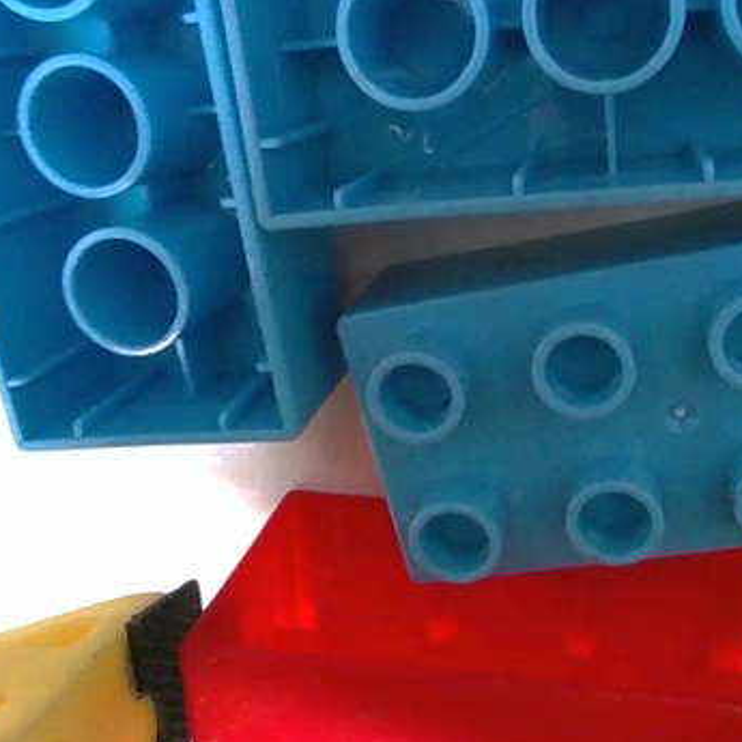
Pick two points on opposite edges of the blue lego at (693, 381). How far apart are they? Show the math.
True span ≈ 3.4 cm
Endpoints: (674, 217), (713, 548)
Span in pixels = √((713 − 674)² + (548 − 217)²) = 333 px
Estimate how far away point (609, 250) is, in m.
0.08
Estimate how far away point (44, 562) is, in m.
0.12
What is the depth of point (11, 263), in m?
0.09
